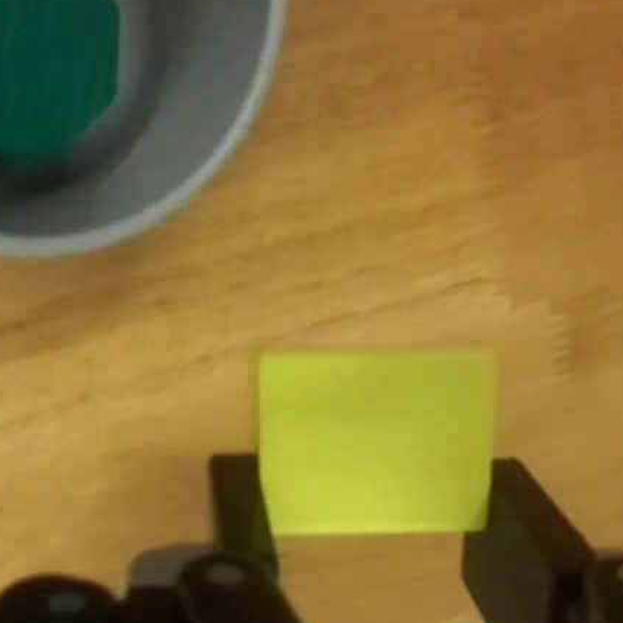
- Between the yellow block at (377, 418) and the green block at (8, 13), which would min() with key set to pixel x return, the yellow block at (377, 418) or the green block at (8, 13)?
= the green block
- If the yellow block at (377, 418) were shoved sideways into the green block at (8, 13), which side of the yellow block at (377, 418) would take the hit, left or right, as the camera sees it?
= left
